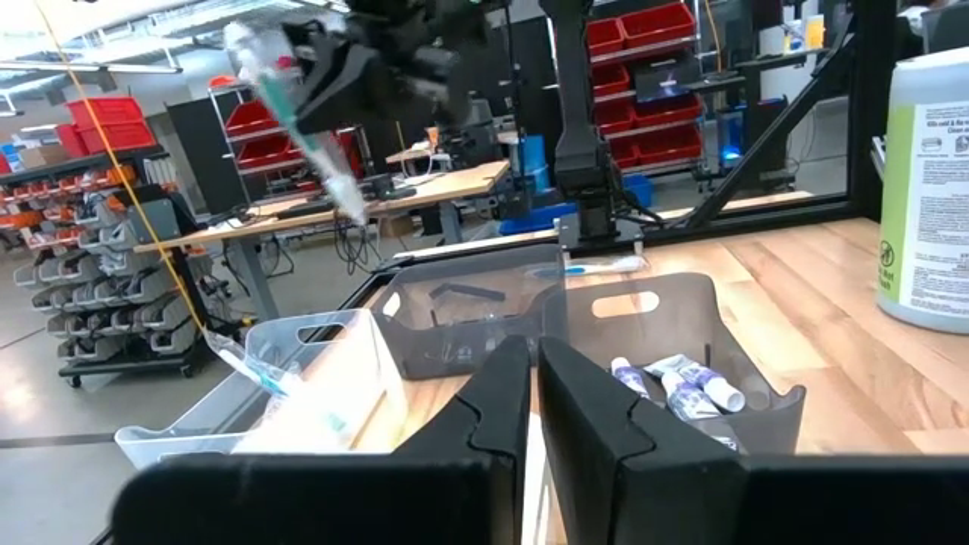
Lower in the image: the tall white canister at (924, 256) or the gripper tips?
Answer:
the gripper tips
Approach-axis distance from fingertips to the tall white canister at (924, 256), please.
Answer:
10.9 inches
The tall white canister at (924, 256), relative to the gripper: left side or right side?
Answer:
right
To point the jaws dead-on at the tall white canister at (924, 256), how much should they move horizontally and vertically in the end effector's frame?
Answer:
right: 13.3 inches; down: 2.4 inches
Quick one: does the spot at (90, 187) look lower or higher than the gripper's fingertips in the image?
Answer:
higher
